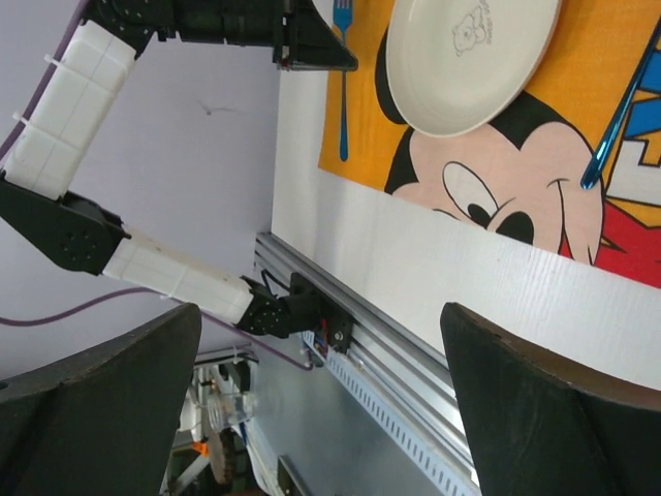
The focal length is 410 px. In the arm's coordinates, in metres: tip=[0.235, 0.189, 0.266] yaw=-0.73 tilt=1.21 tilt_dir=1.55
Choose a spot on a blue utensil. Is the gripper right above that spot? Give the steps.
Blue utensil: pixel (597, 162)
Going straight down, the gripper lands at: (636, 266)
Offset right in the picture ≈ -0.028 m
Offset up in the picture ≈ 0.074 m
Picture right, in the arm's axes = (cos(yaw), sin(yaw)) = (cos(-0.73), sin(-0.73)) = (0.745, -0.667)
Picture up, in the arm's axes = (-sin(yaw), cos(yaw)) = (0.667, 0.745)
Move = offset right * picture right + offset up * picture up = -0.028 * (0.745, -0.667) + 0.074 * (0.667, 0.745) = (0.028, 0.074) m
Target = tip + move = (0.235, 0.189) + (0.028, 0.074) = (0.263, 0.263) m
Distance to move = sqrt(0.028^2 + 0.074^2) = 0.079 m
Lined up (within 0.02 m)? 0.079 >= 0.02, so no
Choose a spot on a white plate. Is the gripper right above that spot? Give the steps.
White plate: pixel (462, 57)
Going straight down, the gripper lands at: (636, 266)
Offset right in the picture ≈ -0.153 m
Offset up in the picture ≈ 0.188 m
Picture right, in the arm's axes = (cos(yaw), sin(yaw)) = (cos(-0.73), sin(-0.73)) = (0.745, -0.667)
Picture up, in the arm's axes = (-sin(yaw), cos(yaw)) = (0.667, 0.745)
Move = offset right * picture right + offset up * picture up = -0.153 * (0.745, -0.667) + 0.188 * (0.667, 0.745) = (0.011, 0.242) m
Target = tip + move = (0.235, 0.189) + (0.011, 0.242) = (0.246, 0.431) m
Distance to move = sqrt(0.011^2 + 0.242^2) = 0.242 m
Lined up (within 0.02 m)? 0.242 >= 0.02, so no
